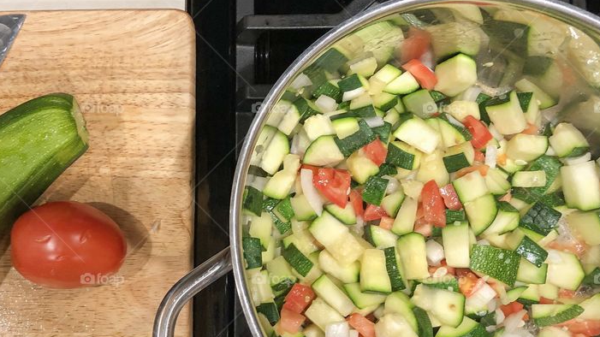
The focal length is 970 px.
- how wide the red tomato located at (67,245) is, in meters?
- 0.05 m.
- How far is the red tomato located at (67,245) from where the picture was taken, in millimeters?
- 548 mm.
